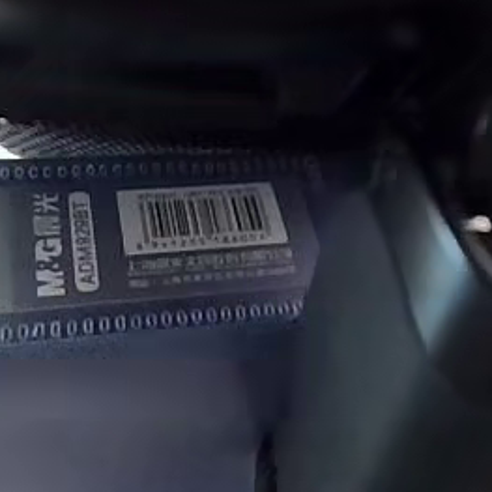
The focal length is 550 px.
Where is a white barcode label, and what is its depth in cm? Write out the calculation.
Location: (188, 216)
Edges: (120, 224), (279, 214)
Apparent size = √((279 − 120)² + (224 − 214)²) = 159 px
Physical size ≈ 2.4 cm
Depth = focal length × physical size ÷ apparent size = 550 × 2.4 ÷ 159 = 8.3 cm
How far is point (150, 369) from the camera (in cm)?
7.7
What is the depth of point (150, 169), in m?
0.088
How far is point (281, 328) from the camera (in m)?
0.076
